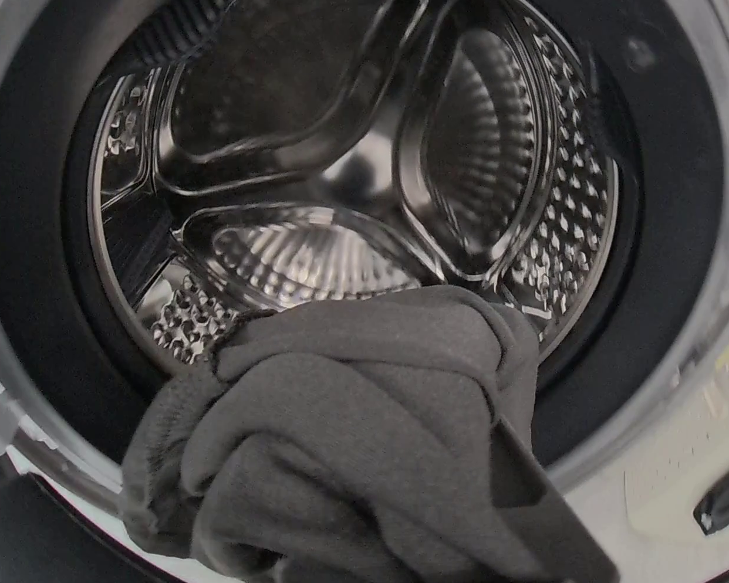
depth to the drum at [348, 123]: 0.29 m
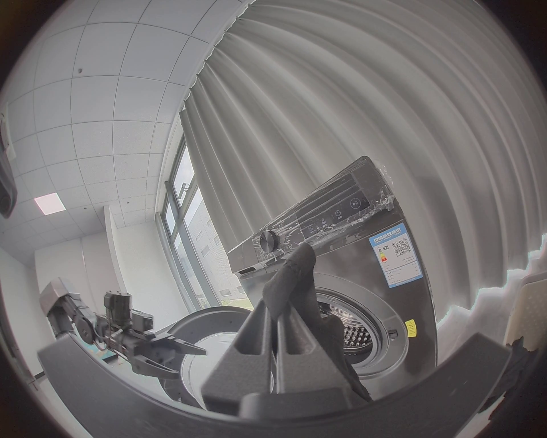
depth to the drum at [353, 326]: 0.48 m
